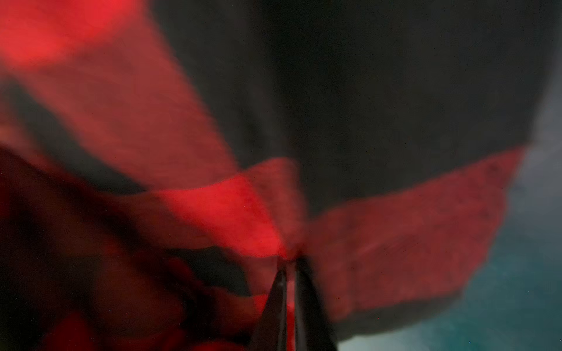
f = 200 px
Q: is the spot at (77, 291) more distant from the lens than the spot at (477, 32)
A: yes
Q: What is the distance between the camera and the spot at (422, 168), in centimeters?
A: about 6.1 centimetres
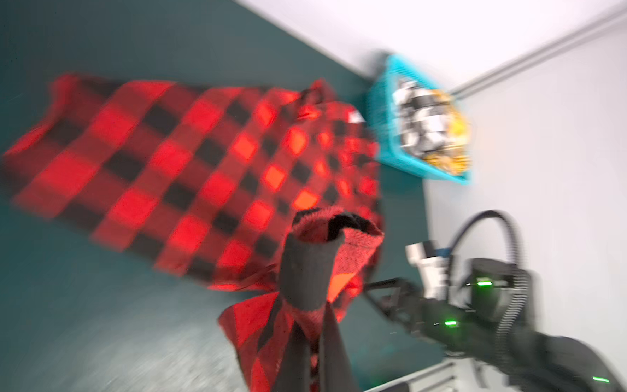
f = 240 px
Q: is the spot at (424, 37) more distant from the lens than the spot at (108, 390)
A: yes
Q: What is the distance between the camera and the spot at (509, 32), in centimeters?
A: about 53.8 centimetres
